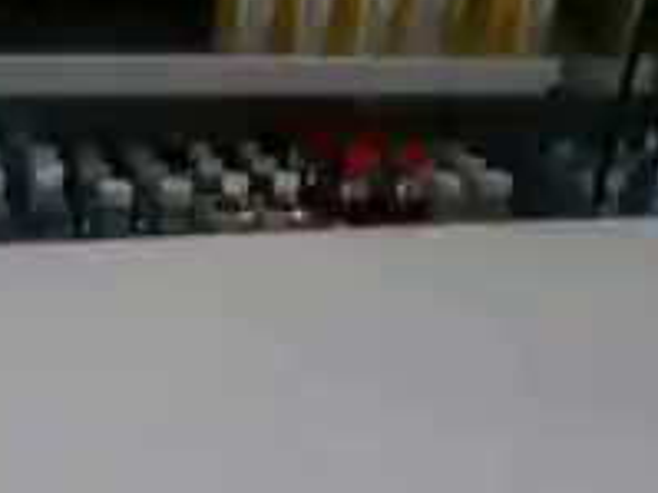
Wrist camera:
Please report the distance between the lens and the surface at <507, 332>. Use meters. 0.45 meters.
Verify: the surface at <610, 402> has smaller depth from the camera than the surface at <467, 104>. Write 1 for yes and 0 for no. 1
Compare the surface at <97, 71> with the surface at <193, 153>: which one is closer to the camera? The surface at <97, 71>.
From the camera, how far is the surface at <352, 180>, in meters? 1.38 meters.
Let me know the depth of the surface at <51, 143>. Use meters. 1.37 meters.
